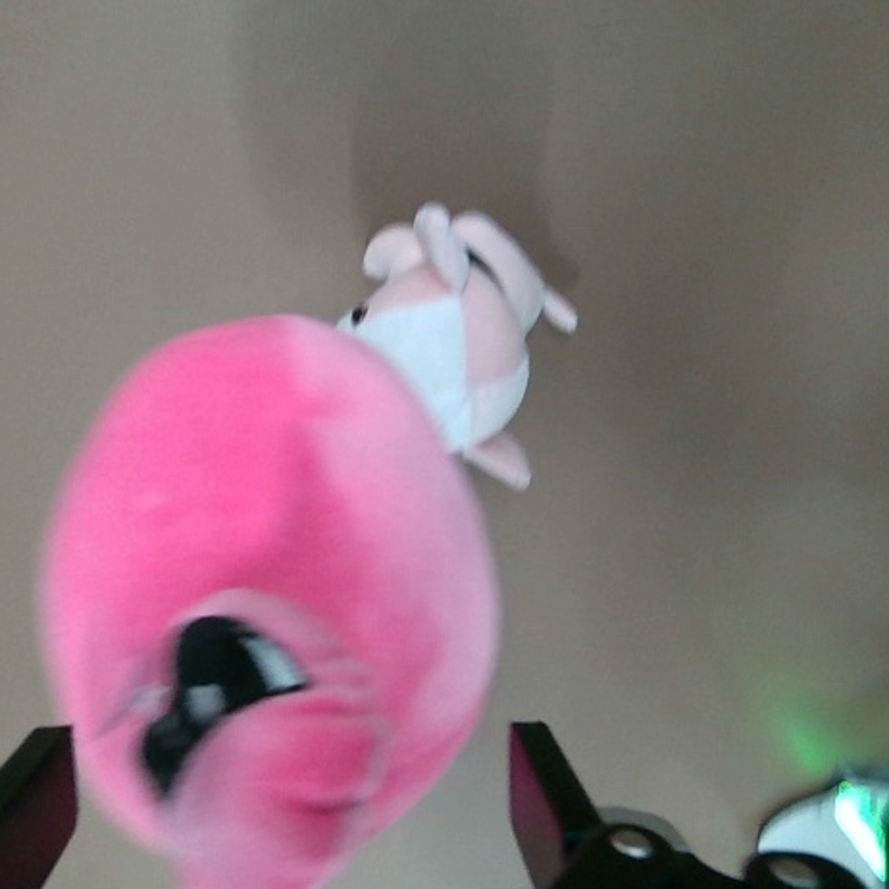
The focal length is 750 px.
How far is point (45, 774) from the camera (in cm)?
13.5
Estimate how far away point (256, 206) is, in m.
0.498
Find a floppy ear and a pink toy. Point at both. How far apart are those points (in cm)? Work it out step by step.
Floppy ear: at (445, 251), depth: about 38.0 cm
Pink toy: at (270, 595), depth: about 18.4 cm
Difference across the image: about 15.8 cm
Depth difference = 38.0 - 18.4 = 19.6 cm
Total distance = sqrt(difference across the image^2 + depth difference^2) = sqrt(15.8^2 + 19.6^2) = 25.2 cm
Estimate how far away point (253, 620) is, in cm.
17.7
